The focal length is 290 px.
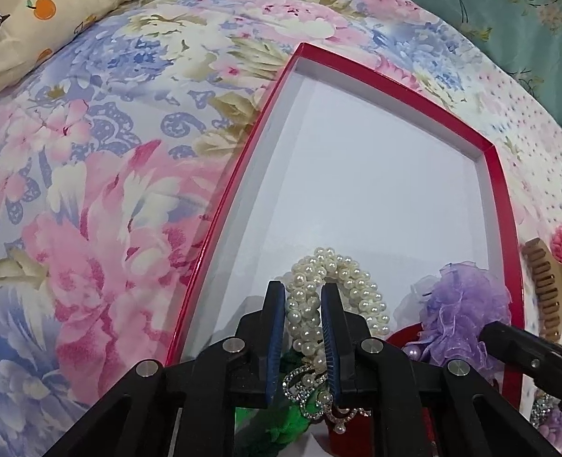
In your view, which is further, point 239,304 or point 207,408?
point 239,304

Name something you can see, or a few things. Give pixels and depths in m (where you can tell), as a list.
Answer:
- green scrunchie (279, 423): 0.106 m
- red-rimmed box (242, 171)
- pearl bracelet (303, 294)

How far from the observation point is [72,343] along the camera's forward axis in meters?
0.10

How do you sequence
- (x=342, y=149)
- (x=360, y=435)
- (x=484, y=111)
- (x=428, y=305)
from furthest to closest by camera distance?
1. (x=484, y=111)
2. (x=342, y=149)
3. (x=428, y=305)
4. (x=360, y=435)

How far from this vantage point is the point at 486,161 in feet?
0.74

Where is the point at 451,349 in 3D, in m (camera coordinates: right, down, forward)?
(0.083, 0.061, 0.115)

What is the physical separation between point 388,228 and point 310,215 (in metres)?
0.06

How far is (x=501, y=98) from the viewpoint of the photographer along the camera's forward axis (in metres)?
0.33

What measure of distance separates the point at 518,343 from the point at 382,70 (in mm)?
275

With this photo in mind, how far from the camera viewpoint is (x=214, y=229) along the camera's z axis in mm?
121

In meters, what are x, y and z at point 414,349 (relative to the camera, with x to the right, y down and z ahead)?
(0.068, 0.064, 0.129)

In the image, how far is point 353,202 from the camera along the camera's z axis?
17.8 centimetres

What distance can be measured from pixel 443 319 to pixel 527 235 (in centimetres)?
21.2

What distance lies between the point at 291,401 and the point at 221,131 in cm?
15.3

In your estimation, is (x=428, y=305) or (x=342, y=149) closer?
(x=428, y=305)

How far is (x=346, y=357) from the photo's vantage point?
7.4 centimetres

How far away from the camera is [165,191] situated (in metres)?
0.14

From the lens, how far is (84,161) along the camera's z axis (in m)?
0.14
